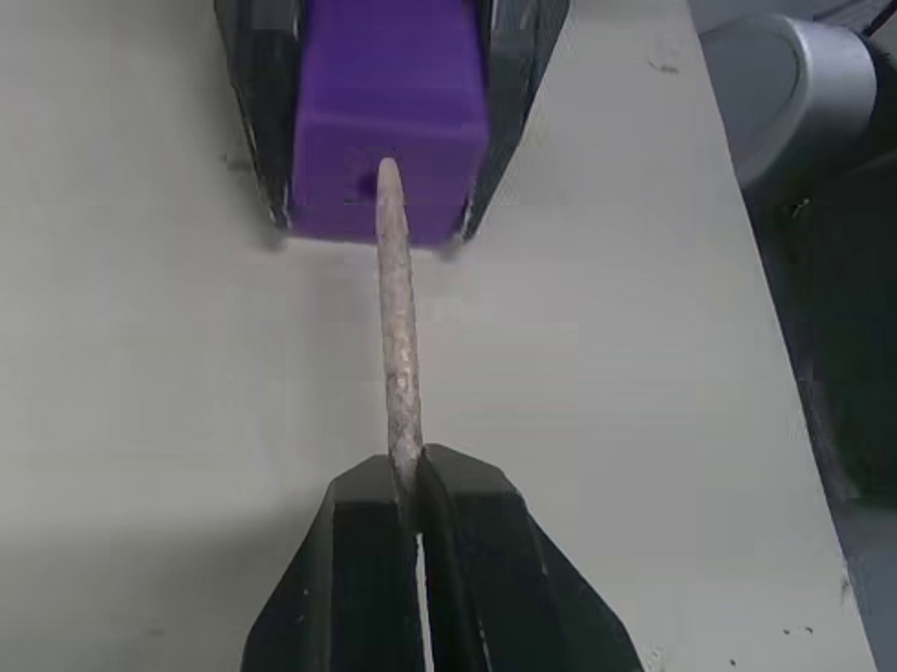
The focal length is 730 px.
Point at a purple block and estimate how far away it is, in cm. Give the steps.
Pixel: (390, 72)
Edge pixels: (296, 111), (488, 128)
Span in pixels = √((488 − 296)² + (128 − 111)²) = 193 px
Real span ≈ 3.0 cm
Distance = focal length × real span ÷ span in pixels = 730 × 3.0 ÷ 193 = 11.3 cm
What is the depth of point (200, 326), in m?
0.127
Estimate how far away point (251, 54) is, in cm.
11.4
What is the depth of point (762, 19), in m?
0.290
